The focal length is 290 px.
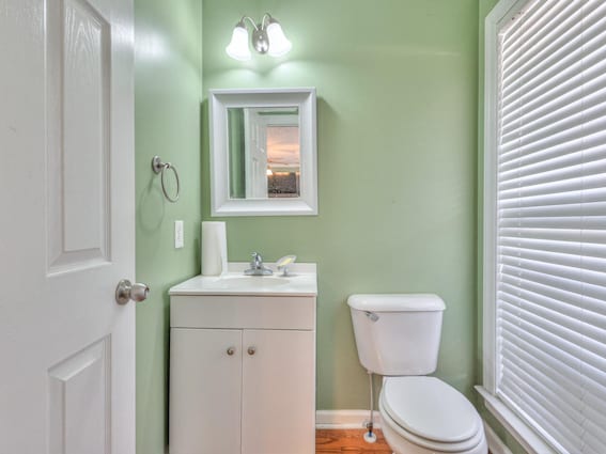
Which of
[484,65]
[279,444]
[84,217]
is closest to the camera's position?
[84,217]

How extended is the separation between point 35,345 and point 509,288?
61.5 inches

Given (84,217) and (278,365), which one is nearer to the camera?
(84,217)

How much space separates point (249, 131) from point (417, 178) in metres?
0.93

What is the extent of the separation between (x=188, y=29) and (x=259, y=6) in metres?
0.42

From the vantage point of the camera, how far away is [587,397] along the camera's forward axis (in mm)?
870

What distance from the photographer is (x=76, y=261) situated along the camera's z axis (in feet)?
1.96

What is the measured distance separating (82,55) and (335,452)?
67.8 inches

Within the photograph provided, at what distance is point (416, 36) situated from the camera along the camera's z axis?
1516 millimetres

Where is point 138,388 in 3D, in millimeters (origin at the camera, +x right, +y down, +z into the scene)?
(-575, 565, 1021)

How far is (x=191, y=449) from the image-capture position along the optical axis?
1.17m

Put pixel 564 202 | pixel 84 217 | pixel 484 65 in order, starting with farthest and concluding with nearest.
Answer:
pixel 484 65 > pixel 564 202 > pixel 84 217

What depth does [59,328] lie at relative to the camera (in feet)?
1.79

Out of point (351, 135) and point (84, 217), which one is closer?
point (84, 217)

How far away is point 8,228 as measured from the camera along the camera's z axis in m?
0.45

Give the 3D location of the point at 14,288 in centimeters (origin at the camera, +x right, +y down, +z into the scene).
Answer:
(-45, 10, 46)

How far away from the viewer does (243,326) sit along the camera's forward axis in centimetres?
116

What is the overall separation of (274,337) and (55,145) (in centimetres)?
92

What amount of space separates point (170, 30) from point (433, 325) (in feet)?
5.73

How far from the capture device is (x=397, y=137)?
153cm

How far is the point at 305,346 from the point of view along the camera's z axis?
1159 millimetres

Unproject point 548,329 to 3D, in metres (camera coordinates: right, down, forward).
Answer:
(0.88, 0.37, 1.02)

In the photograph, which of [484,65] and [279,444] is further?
[484,65]
